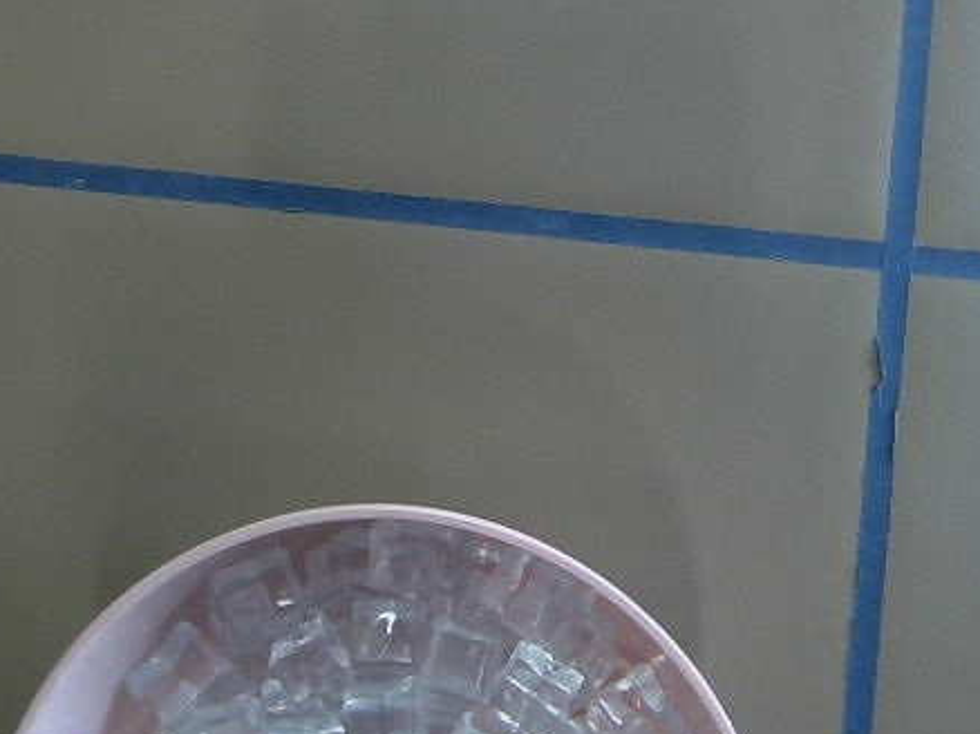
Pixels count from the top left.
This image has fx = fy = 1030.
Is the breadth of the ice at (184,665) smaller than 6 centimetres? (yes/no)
yes
